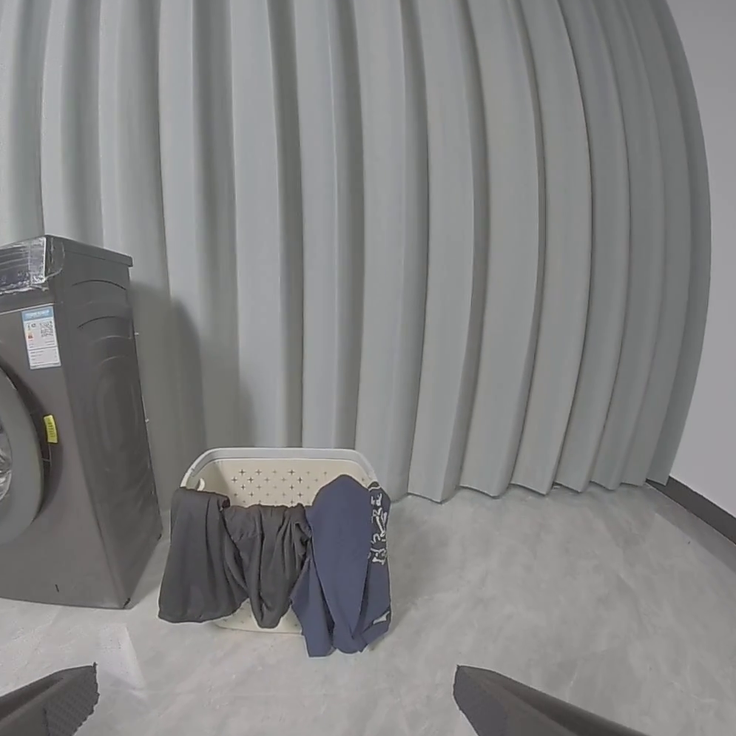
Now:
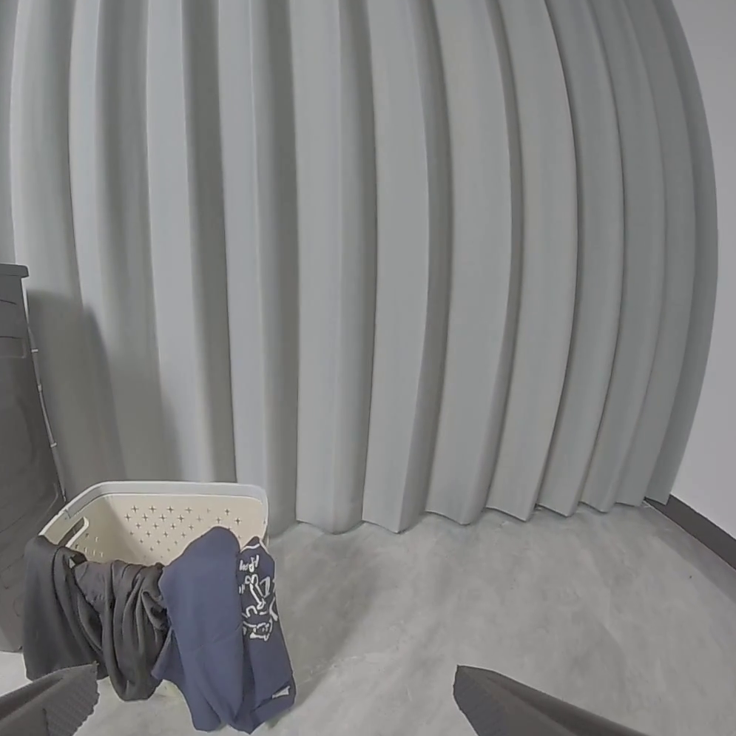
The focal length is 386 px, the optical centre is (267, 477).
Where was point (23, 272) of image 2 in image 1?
[129, 262]
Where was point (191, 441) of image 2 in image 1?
[269, 421]
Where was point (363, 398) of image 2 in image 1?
[415, 386]
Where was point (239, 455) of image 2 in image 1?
[306, 435]
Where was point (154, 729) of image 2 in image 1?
[271, 660]
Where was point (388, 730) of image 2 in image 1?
[464, 648]
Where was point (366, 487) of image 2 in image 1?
[413, 464]
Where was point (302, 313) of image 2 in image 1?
[366, 312]
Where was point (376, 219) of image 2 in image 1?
[429, 235]
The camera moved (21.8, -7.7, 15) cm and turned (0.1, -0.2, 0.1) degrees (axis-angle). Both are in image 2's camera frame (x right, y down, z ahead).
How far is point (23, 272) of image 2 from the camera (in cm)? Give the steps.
Match in image 1: (129, 262)
Lens distortion: too large to triangulate
Depth ≈ 75.4 cm
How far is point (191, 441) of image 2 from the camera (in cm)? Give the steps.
Match in image 1: (269, 421)
Lens distortion: small
Without the rotation = (269, 421) rotated by (-0.1, 0.2, -0.1) degrees = (270, 422)
Shift in x = 270 - 191 = 79 px
Pixels from centre = 270 - 267 = 3 px
Depth = (focal length × move right - pixels from centre × move ahead) / shift = (386 × 21.8 - 3 × 15) / 79 = (8414.8 - 45) / 79 = 8369.8 / 79 = 105.9 cm
